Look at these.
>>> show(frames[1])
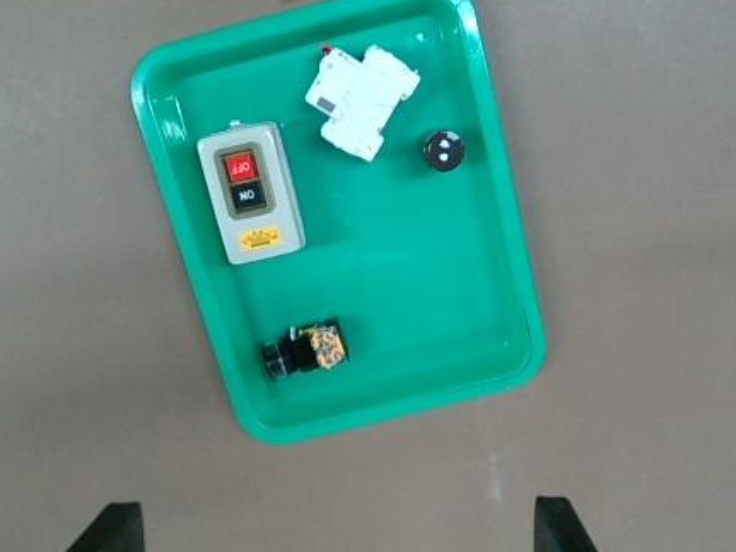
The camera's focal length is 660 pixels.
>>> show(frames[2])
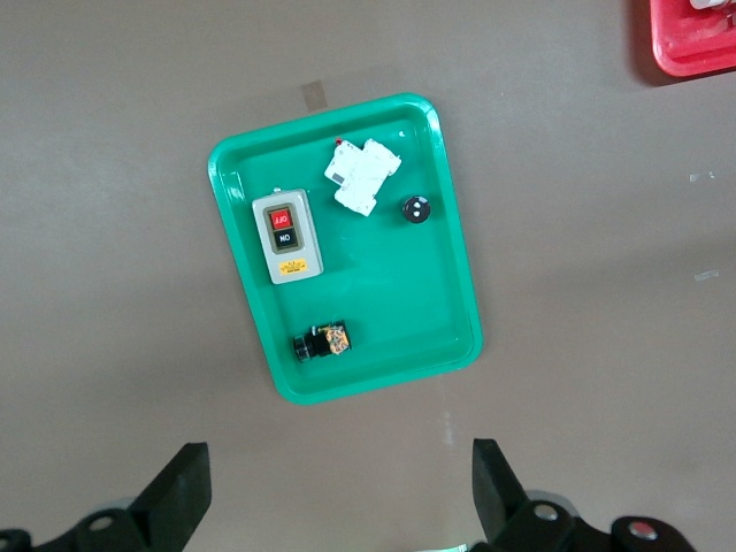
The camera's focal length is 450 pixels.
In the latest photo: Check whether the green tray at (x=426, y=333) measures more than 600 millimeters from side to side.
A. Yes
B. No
B
